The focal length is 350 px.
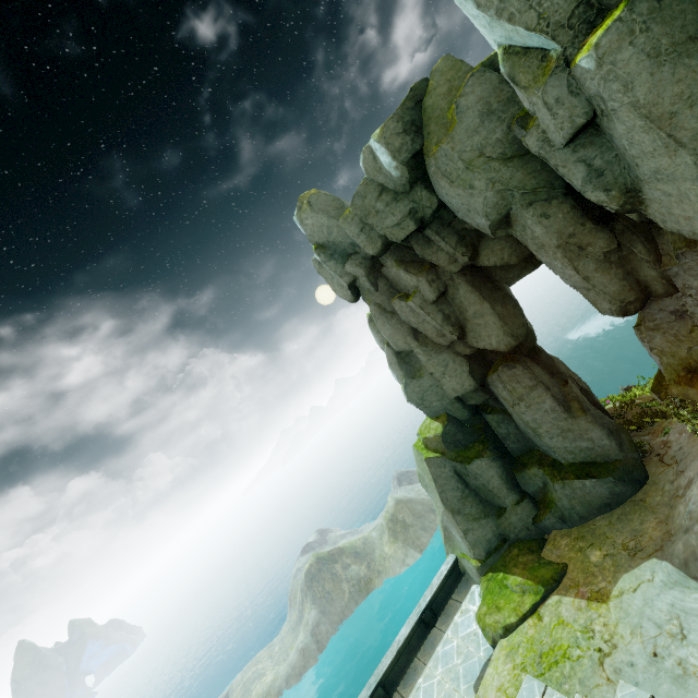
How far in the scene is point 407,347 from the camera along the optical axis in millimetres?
17922

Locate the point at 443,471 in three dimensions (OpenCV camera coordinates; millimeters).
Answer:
(4718, 6136, 17453)

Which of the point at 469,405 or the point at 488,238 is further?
the point at 469,405

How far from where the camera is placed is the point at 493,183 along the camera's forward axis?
9336 mm

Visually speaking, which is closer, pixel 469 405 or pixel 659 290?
pixel 659 290

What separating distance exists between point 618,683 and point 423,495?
45375mm

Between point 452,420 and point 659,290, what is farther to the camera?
point 452,420

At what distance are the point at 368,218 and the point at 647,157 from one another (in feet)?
29.7

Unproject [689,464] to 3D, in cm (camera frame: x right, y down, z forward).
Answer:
(1166, 394, 1194)

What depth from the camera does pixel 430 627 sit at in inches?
658

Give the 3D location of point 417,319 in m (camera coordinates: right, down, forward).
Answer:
(3.25, -1.43, 16.62)

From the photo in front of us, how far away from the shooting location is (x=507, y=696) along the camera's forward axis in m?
11.1

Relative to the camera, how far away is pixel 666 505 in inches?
476

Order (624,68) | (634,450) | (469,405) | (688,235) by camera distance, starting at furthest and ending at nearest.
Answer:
(469,405) > (634,450) > (688,235) > (624,68)

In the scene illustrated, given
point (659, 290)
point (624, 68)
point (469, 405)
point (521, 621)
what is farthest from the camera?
point (469, 405)

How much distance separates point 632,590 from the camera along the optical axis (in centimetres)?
1088

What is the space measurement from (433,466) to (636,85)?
15.6 meters

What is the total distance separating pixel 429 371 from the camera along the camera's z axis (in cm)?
1762

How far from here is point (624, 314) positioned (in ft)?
33.1

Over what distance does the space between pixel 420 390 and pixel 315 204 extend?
11.1 meters

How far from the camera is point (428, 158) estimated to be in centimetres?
1059

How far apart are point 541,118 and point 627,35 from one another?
6.46 feet

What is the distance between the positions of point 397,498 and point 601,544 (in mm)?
40732
